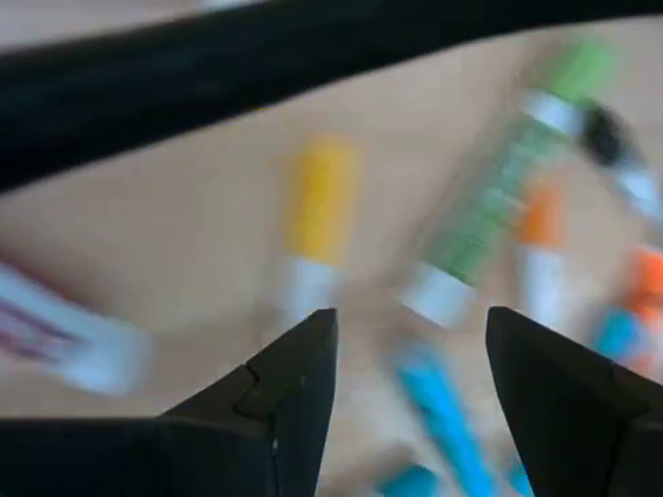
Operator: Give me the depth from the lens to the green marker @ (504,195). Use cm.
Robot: 15.5 centimeters
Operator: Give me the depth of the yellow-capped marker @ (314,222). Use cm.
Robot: 14.0 centimeters
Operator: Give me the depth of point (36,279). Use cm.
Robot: 12.2 centimeters
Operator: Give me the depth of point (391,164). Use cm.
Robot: 15.2 centimeters
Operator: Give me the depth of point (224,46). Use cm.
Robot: 11.9 centimeters
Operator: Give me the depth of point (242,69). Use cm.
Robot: 12.3 centimeters
